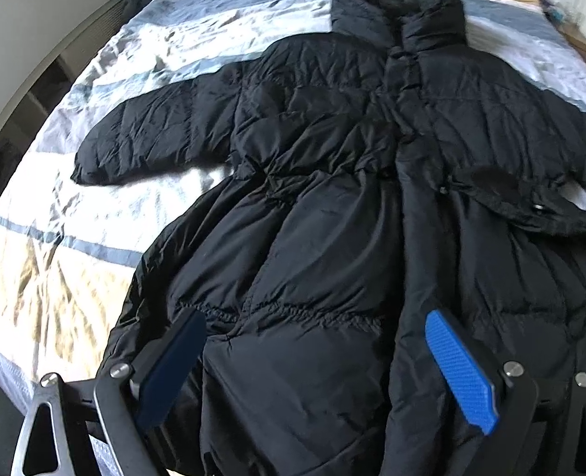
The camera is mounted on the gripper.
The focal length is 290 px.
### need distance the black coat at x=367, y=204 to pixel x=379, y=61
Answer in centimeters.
29.4 centimeters

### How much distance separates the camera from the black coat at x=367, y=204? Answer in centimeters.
Its depth is about 26.0 centimeters.

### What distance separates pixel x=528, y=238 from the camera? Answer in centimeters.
Somewhere near 23.2 centimeters.

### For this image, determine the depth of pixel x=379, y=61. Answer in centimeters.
Close to 38.8 centimeters.

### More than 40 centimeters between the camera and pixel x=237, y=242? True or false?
False

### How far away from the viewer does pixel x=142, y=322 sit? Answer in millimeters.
Maybe 264 millimeters.

